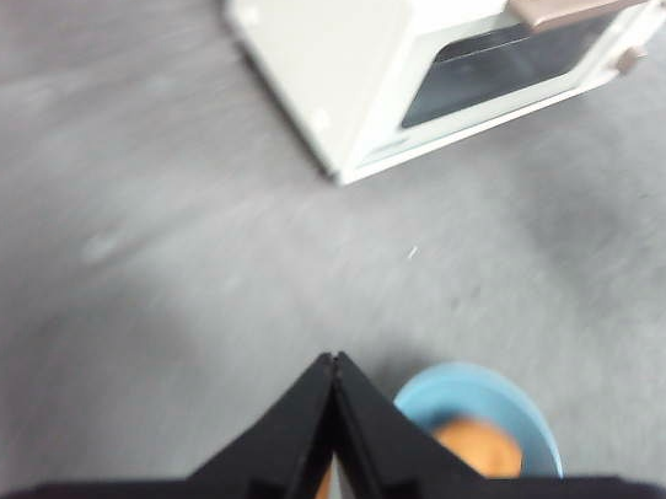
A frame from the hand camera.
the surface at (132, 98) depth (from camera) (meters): 0.49
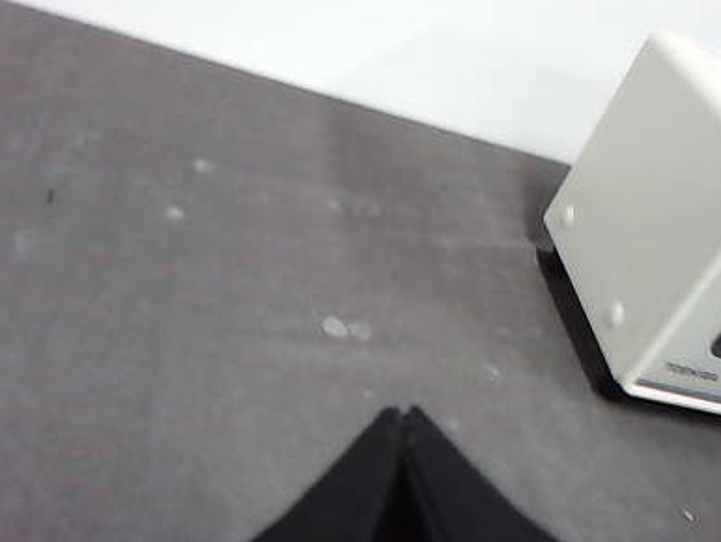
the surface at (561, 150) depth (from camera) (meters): 0.89
